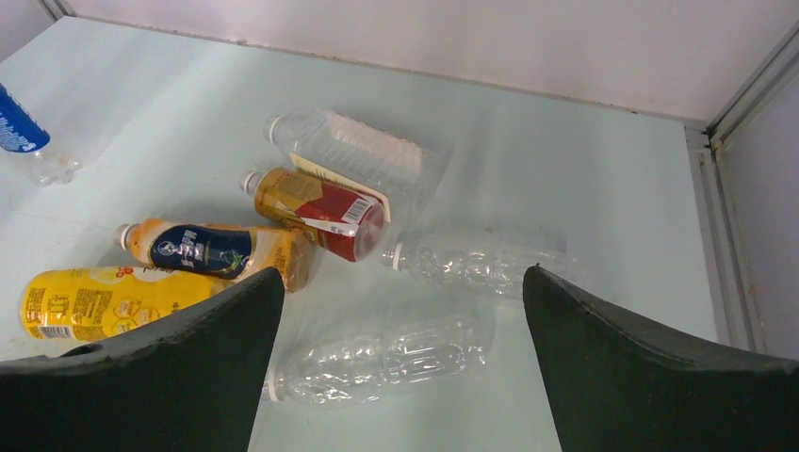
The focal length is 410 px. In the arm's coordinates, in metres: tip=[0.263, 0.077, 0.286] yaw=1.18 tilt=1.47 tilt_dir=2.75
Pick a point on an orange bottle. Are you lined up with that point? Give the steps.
Orange bottle: pixel (203, 250)
Spot straight below the gripper: (406, 410)
Error right in the picture: about -0.209 m
Error up in the picture: about 0.144 m
Picture right, in the arm's axes = (cos(yaw), sin(yaw)) = (cos(1.18), sin(1.18)) = (0.381, 0.925)
Picture up, in the arm's axes = (-sin(yaw), cos(yaw)) = (-0.925, 0.381)
Move = error right * picture right + error up * picture up = -0.209 * (0.381, 0.925) + 0.144 * (-0.925, 0.381) = (-0.213, -0.138) m
Target = tip + move = (0.263, 0.077) + (-0.213, -0.138) = (0.050, -0.061) m
Distance to move = sqrt((-0.213)^2 + (-0.138)^2) = 0.254 m
Lined up (within 0.02 m)? 0.254 >= 0.02, so no
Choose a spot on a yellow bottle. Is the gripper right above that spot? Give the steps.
Yellow bottle: pixel (98, 301)
Spot straight below the gripper: (406, 410)
Error right in the picture: about -0.298 m
Error up in the picture: about 0.089 m
Picture right, in the arm's axes = (cos(yaw), sin(yaw)) = (cos(1.18), sin(1.18)) = (0.381, 0.925)
Picture up, in the arm's axes = (-sin(yaw), cos(yaw)) = (-0.925, 0.381)
Move = error right * picture right + error up * picture up = -0.298 * (0.381, 0.925) + 0.089 * (-0.925, 0.381) = (-0.196, -0.242) m
Target = tip + move = (0.263, 0.077) + (-0.196, -0.242) = (0.067, -0.165) m
Distance to move = sqrt((-0.196)^2 + (-0.242)^2) = 0.311 m
Lined up (within 0.02 m)? 0.311 >= 0.02, so no
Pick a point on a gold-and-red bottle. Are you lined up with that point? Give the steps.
Gold-and-red bottle: pixel (315, 208)
Spot straight below the gripper: (406, 410)
Error right in the picture: about -0.096 m
Error up in the picture: about 0.190 m
Picture right, in the arm's axes = (cos(yaw), sin(yaw)) = (cos(1.18), sin(1.18)) = (0.381, 0.925)
Picture up, in the arm's axes = (-sin(yaw), cos(yaw)) = (-0.925, 0.381)
Move = error right * picture right + error up * picture up = -0.096 * (0.381, 0.925) + 0.190 * (-0.925, 0.381) = (-0.212, -0.016) m
Target = tip + move = (0.263, 0.077) + (-0.212, -0.016) = (0.051, 0.061) m
Distance to move = sqrt((-0.212)^2 + (-0.016)^2) = 0.213 m
Lined up (within 0.02 m)? 0.213 >= 0.02, so no
